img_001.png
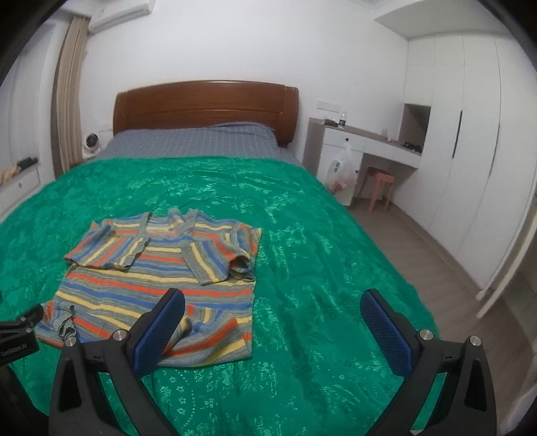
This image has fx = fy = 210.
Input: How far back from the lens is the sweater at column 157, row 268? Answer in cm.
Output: ~33.3 centimeters
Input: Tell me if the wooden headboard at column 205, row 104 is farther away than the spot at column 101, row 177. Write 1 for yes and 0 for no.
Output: 1
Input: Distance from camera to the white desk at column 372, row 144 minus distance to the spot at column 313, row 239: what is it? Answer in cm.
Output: ~110.7 centimeters
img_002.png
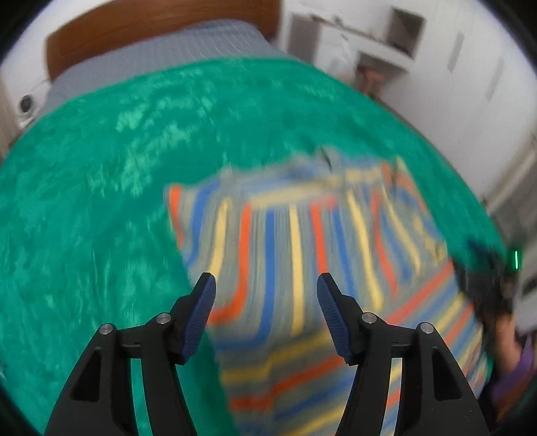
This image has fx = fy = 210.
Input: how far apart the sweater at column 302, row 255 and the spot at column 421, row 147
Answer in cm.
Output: ~43.5 centimeters
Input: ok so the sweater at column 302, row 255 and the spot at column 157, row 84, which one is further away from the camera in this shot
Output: the spot at column 157, row 84
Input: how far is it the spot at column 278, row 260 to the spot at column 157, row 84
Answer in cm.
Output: ~63.9 centimeters
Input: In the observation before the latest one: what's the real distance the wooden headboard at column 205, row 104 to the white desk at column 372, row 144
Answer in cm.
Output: ~154.2 centimeters
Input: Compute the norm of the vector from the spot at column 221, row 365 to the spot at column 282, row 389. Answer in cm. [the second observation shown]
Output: ~5.8 centimeters
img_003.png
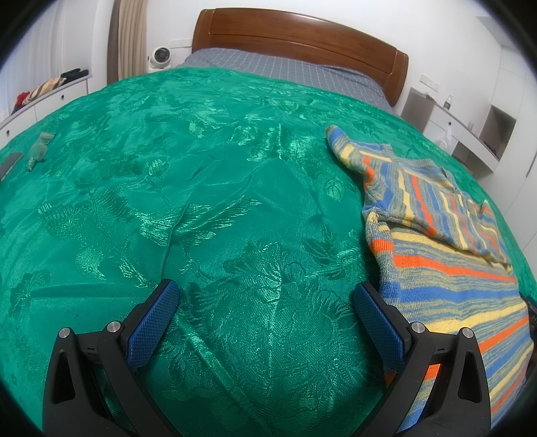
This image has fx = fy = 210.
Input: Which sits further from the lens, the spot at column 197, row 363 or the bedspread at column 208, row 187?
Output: the bedspread at column 208, row 187
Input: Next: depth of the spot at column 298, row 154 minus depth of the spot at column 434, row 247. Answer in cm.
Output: ~6.3 centimeters
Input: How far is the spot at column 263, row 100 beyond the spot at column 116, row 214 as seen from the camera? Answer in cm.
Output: ~25.5 centimeters
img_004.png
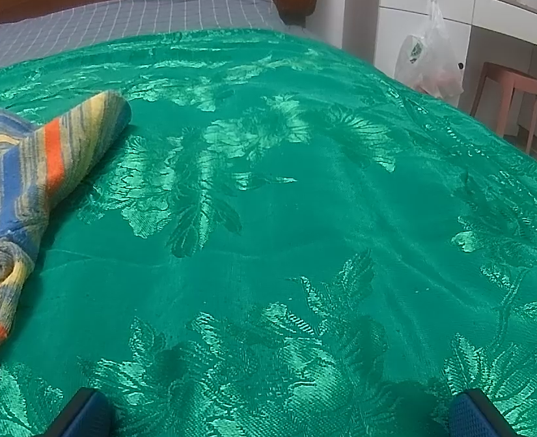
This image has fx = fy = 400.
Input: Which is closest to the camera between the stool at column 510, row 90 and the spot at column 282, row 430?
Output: the spot at column 282, row 430
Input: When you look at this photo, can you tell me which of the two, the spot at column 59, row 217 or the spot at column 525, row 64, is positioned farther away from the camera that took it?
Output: the spot at column 525, row 64
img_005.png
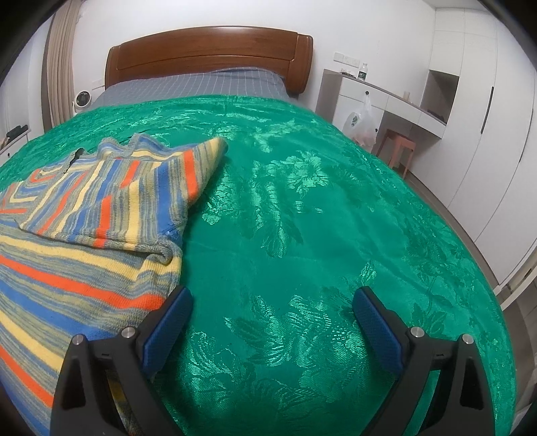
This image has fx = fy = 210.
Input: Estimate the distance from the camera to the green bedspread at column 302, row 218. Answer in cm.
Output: ~18.2 centimeters
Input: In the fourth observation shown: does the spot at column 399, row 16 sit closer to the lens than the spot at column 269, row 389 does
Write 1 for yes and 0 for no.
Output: 0
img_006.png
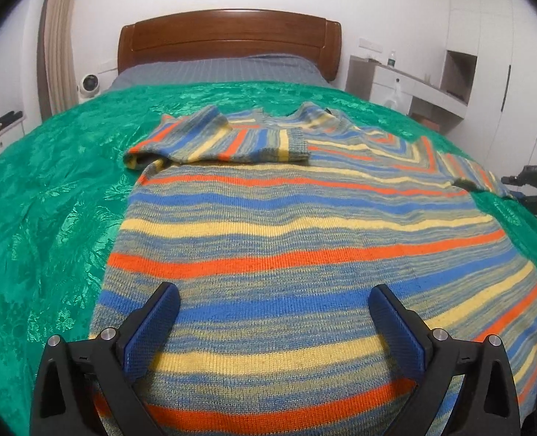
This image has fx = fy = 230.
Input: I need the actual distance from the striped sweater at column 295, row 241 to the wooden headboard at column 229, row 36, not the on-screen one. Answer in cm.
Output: ~181.3 centimeters
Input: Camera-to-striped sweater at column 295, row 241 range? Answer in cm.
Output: ~13.5 centimeters
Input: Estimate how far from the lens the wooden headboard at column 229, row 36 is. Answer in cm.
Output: ~126.8 centimeters
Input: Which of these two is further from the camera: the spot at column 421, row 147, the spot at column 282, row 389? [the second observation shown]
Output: the spot at column 421, row 147
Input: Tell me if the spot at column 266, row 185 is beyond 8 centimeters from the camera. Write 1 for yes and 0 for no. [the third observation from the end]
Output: 1
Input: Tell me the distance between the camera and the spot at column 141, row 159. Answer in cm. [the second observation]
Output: ~27.2 centimeters
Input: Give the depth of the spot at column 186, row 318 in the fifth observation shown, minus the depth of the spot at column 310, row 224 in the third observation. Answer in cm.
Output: -3.5 centimeters
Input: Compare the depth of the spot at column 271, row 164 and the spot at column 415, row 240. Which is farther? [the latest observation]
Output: the spot at column 271, row 164
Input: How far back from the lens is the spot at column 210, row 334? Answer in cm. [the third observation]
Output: ~8.2 centimeters
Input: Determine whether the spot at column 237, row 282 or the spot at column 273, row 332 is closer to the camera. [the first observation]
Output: the spot at column 273, row 332
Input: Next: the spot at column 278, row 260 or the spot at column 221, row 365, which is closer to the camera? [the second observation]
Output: the spot at column 221, row 365
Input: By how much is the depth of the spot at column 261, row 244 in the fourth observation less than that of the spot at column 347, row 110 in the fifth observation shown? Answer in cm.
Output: 107.1 centimeters
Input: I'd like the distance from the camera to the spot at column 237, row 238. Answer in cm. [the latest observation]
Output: ~13.4 centimeters
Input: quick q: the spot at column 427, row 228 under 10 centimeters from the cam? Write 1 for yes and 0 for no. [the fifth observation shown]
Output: 0
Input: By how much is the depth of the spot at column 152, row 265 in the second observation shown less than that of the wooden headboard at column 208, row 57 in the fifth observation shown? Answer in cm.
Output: 94.0 centimeters
